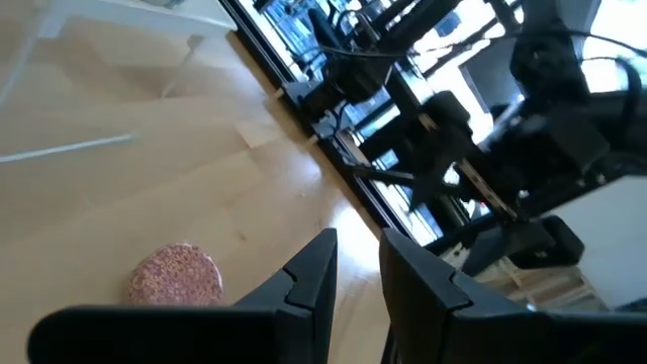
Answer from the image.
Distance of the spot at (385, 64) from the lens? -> 56.6 centimeters
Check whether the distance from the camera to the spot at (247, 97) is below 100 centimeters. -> Yes
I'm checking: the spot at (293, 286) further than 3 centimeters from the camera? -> Yes
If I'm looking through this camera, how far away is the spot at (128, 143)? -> 31.3 centimeters
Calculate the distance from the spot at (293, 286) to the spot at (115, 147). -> 30.5 centimeters
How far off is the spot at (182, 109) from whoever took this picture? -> 39.6 centimeters
